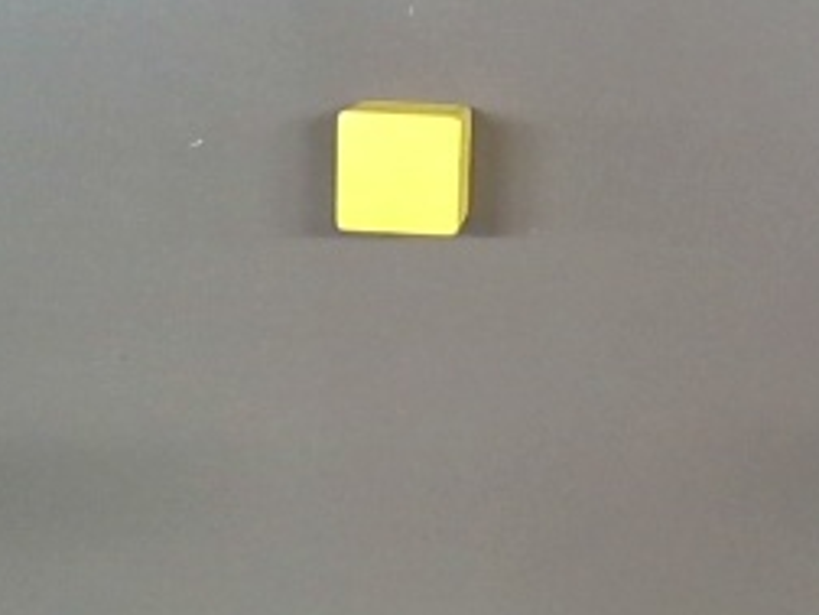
Input: How wide must the gripper open to fit around the yellow block? Reply in plain English.
Output: I'd say 2.1 in.
Input: Tell me the distance from the viewpoint to the yellow block. Reply in plain English.
Output: Around 20.1 in.
